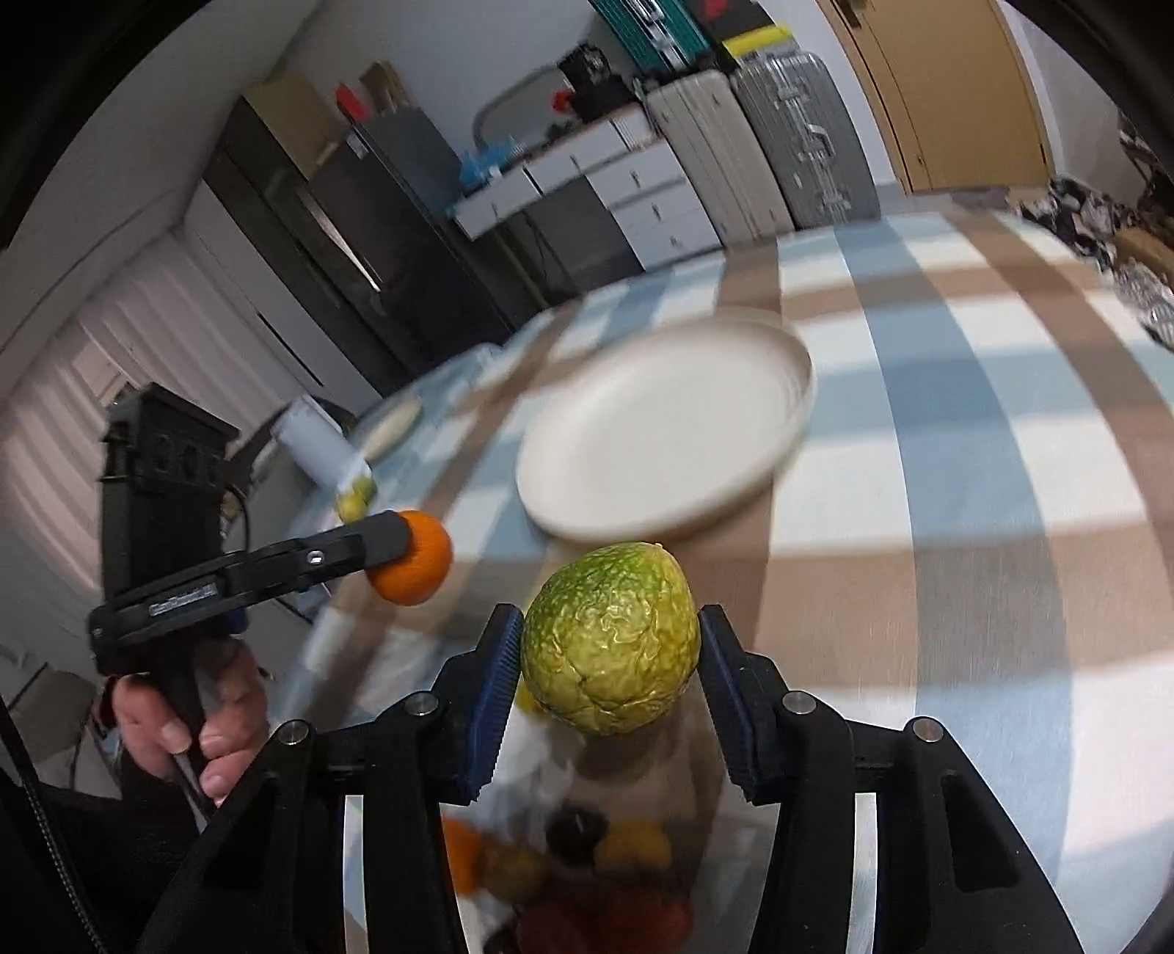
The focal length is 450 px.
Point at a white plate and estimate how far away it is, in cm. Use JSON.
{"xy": [682, 419], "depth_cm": 28.3}
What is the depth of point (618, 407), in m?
0.33
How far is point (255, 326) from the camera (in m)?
2.50
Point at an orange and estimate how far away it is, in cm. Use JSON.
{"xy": [405, 581], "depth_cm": 17.9}
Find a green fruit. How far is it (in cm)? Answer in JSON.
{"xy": [609, 634], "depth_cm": 9.9}
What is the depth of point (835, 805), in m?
0.05
